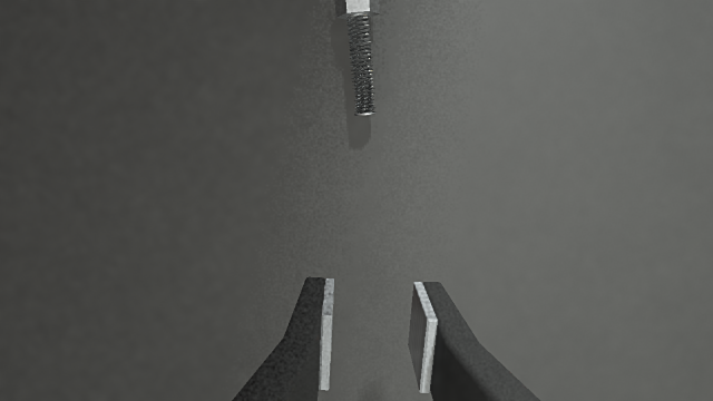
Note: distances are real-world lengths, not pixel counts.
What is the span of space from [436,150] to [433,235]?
33mm

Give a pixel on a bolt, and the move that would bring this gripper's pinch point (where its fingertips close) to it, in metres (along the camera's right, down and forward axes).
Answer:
(360, 48), offset (-0.003, -0.082, 0.020)

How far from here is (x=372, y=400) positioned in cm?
18.0

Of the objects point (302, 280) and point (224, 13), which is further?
point (302, 280)

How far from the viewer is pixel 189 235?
0.160 m

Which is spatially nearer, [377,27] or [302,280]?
[377,27]

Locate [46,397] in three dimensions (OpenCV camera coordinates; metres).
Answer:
(-0.132, 0.084, 0.176)

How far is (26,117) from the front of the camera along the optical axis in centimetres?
14.8

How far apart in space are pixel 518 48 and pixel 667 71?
0.056m

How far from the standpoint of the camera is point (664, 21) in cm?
14.5

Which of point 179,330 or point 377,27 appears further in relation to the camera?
point 179,330

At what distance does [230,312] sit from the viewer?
169 mm

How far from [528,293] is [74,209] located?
181 millimetres

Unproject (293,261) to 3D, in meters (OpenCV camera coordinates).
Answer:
(-0.025, 0.024, 0.164)

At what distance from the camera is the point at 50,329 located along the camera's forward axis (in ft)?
0.553

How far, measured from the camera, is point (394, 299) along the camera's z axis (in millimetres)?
169

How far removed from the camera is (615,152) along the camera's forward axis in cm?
15.6

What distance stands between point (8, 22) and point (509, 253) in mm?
199
